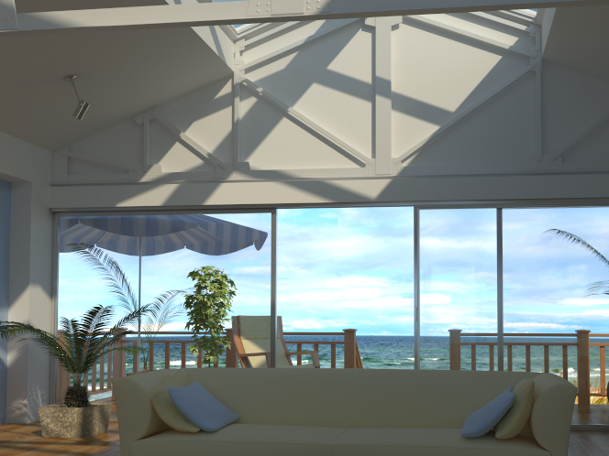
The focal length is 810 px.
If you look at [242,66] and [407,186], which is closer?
[407,186]

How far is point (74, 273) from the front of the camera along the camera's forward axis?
7.90m

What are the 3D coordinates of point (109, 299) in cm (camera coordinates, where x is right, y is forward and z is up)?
(-185, 780, -69)

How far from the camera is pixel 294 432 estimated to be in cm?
429

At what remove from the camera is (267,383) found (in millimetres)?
4893

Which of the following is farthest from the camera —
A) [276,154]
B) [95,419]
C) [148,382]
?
[276,154]

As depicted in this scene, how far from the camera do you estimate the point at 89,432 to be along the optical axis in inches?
259

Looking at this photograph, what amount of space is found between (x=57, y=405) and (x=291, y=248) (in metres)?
7.45

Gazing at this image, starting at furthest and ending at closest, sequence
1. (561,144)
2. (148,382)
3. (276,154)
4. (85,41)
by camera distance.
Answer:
1. (276,154)
2. (561,144)
3. (85,41)
4. (148,382)

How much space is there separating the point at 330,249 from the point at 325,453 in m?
9.90

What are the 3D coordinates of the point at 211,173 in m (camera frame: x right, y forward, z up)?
(-0.86, 7.66, 0.50)

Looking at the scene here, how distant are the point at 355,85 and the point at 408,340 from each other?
7.05m

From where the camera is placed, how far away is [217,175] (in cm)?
764

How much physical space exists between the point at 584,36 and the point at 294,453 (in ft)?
13.4

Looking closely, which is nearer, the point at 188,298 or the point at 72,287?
the point at 188,298

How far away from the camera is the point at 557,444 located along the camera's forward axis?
3.90 m

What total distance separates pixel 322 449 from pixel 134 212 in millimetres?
4294

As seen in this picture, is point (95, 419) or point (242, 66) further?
point (242, 66)

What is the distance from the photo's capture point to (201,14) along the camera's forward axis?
140 inches

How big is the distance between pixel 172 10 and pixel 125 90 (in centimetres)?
380

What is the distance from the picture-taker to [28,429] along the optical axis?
6.99m

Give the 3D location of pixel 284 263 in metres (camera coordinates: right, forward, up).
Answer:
(-0.33, 13.90, -0.61)

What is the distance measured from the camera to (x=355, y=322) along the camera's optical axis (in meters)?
13.8
